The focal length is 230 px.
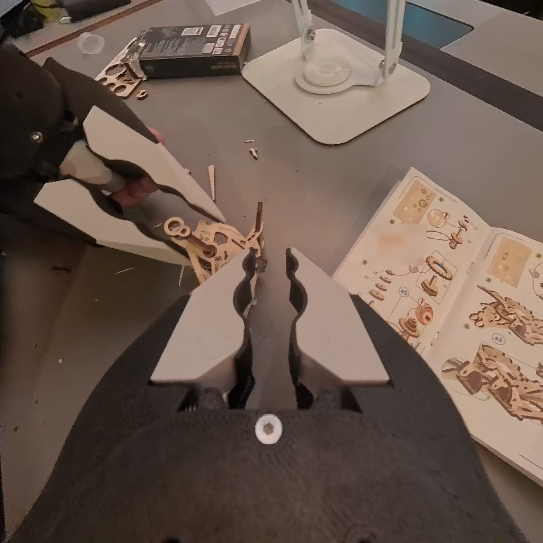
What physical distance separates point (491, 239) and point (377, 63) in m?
0.28

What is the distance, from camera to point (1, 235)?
26.7cm

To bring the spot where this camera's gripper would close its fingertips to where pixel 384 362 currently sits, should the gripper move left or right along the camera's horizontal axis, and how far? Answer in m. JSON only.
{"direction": "right", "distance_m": 0.033}

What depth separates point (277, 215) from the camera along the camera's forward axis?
23.6 centimetres

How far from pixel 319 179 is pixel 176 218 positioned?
162 millimetres

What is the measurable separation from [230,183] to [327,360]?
0.24m

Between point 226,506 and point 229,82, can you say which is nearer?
point 226,506

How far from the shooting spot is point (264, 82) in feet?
1.06

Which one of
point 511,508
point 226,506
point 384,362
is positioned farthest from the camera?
point 511,508

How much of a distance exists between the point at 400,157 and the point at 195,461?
30.0 cm

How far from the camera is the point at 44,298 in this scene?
22.7cm

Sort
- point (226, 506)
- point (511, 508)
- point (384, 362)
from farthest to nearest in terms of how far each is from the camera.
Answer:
point (511, 508) → point (384, 362) → point (226, 506)

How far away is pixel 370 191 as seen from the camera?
0.23 metres

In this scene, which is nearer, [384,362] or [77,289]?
[384,362]

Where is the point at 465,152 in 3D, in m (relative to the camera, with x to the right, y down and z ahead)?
(0.204, -0.125, 0.239)

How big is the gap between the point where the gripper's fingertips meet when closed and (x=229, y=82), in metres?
0.33

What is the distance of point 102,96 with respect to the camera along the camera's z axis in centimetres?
14.0

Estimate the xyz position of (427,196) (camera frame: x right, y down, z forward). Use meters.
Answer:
(0.135, -0.065, 0.197)

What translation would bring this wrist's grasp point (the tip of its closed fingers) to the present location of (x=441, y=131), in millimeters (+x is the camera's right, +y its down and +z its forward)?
(189, -141, 101)

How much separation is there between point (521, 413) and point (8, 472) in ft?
1.17

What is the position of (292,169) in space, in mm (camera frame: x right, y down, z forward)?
(24, -116, 258)

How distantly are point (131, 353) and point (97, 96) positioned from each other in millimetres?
162

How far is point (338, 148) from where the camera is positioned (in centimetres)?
26.3

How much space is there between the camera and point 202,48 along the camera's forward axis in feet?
1.10

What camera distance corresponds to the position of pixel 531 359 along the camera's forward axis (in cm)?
15.1

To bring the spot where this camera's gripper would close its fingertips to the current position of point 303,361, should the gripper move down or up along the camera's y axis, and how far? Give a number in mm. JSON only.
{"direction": "down", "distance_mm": 42}

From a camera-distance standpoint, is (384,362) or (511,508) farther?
(511,508)
